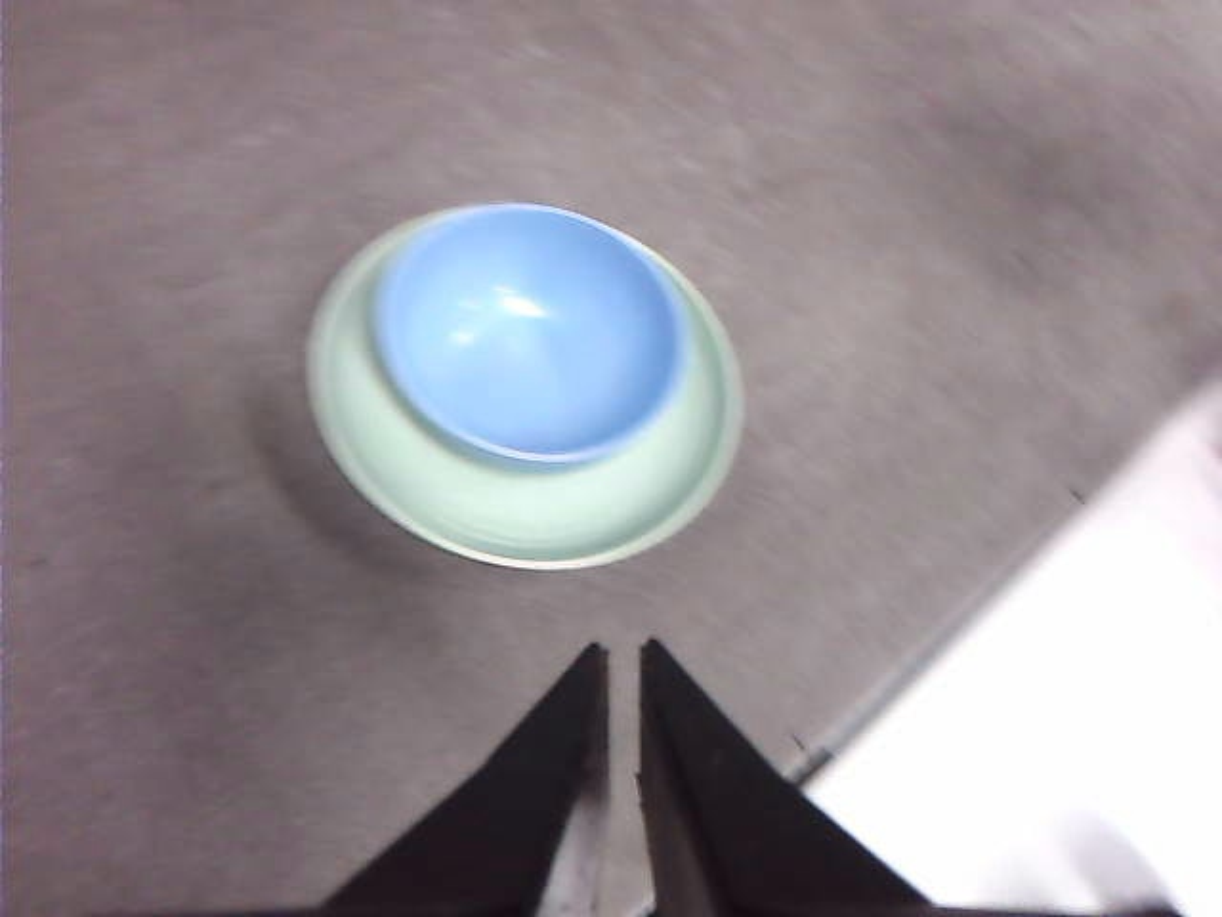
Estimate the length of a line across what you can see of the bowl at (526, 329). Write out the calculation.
True size ~ 14.5 cm
Edge pixels: (375, 294), (681, 370)
Size in the image = sqrt((681 - 375)**2 + (370 - 294)**2) = 315 px
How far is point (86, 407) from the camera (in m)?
0.388
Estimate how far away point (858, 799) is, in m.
0.377
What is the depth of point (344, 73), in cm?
50.7
